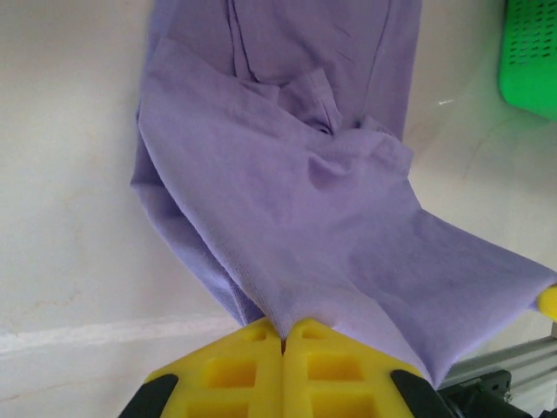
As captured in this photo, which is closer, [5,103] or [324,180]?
[5,103]

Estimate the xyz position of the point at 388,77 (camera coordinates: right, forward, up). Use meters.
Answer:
(0.099, 0.308, 0.119)

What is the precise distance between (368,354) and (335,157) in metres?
0.21

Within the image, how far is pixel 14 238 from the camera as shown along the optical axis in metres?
0.18

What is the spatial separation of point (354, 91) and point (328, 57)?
3.6cm

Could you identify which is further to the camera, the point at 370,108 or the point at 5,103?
the point at 370,108

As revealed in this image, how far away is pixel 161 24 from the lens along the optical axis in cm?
20.4

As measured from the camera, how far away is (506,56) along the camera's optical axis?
0.39 m

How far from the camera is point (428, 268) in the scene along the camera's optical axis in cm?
22.4

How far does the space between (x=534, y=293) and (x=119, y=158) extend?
0.26m

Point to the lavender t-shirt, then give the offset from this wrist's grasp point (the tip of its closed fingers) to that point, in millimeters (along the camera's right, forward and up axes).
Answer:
(321, 191), offset (31, 170, 48)

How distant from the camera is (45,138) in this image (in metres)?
0.18

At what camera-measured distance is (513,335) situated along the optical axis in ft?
1.63

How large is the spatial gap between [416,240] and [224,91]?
17.2cm

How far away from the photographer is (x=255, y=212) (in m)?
0.23

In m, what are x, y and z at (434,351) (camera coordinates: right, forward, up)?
(0.076, 0.165, -0.069)

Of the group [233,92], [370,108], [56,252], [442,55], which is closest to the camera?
[56,252]

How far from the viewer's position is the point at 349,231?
0.877 ft
